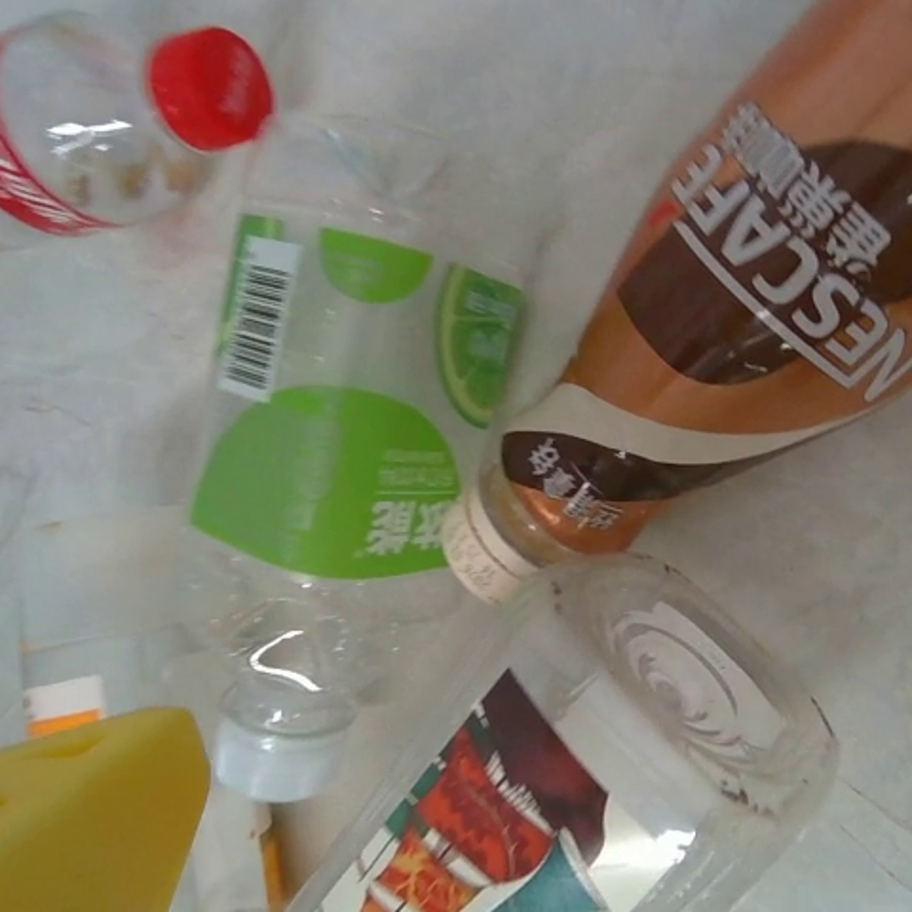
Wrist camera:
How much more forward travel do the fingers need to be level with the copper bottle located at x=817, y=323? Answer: 4.1 cm
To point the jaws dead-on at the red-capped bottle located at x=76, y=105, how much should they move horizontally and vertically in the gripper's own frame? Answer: left by 14.2 cm, up by 7.0 cm
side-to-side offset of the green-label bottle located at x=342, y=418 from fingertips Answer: left by 4.7 cm
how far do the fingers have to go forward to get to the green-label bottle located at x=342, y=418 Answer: 7.4 cm
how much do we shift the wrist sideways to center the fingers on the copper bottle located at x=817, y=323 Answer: right by 3.7 cm
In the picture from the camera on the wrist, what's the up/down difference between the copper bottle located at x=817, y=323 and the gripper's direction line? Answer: up by 4.1 cm
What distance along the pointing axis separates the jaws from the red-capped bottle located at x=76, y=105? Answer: 16.7 cm
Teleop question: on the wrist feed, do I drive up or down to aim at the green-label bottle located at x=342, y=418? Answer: up
